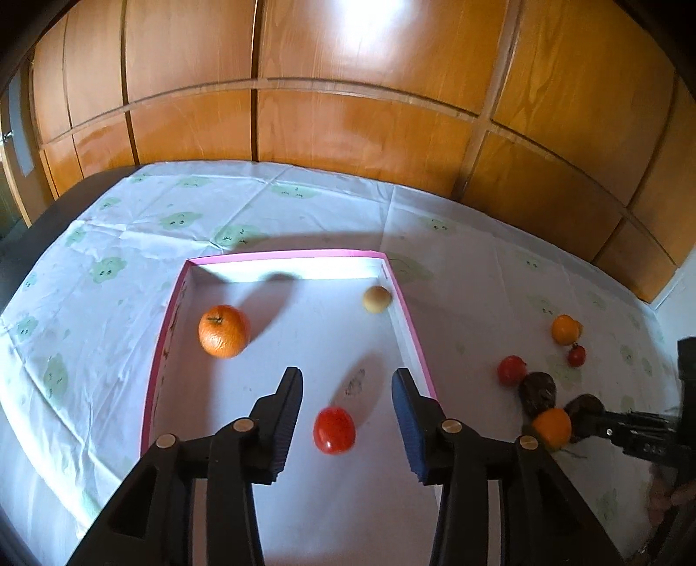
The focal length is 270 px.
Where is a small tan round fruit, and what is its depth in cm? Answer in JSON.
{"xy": [375, 299], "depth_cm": 22.0}
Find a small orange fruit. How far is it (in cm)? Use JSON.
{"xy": [566, 331], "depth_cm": 23.4}
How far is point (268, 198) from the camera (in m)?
0.33
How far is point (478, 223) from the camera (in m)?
0.37
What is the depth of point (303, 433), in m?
0.16
